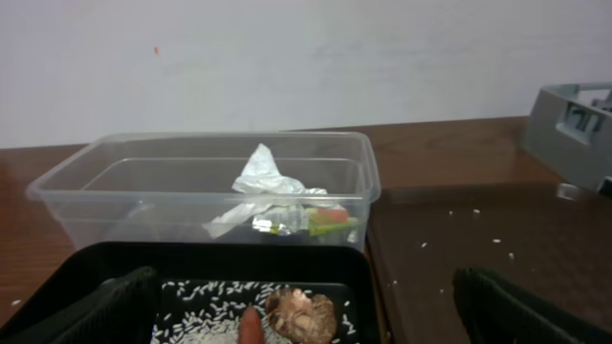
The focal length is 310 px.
Operator: Is the fingertip distance to the black tray at <328, 270> shorter than 20 inches?
Robot: Yes
